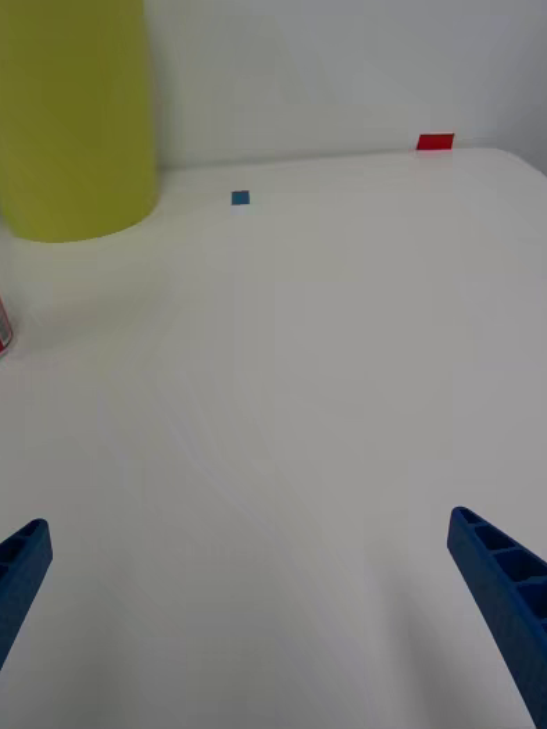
I need the actual distance from the point at (299, 611) to the point at (474, 256), not the on-screen one. Give it in centimeters.
Around 34.9cm, point to point.

So how far away from us is the point at (299, 611) in this picture? Give it in centimeters.
22.4cm, roughly.

How far off is the point at (160, 343) from the point at (240, 188)? Give it in centimeters.
roughly 29.5cm

Depth estimate for the point at (240, 188), please. Give it in centimeters.
60.6cm or so.

Is the gap between the camera and the point at (215, 697) smaller than 9cm? True or false?
False.

How far apart, point to point, are the point at (435, 39) and the point at (99, 232)? Give it in centimeters.
About 42.4cm apart.

Checking: how far is the point at (435, 39) from my camera right now? Give it in centimeters.
It's about 60.7cm away.

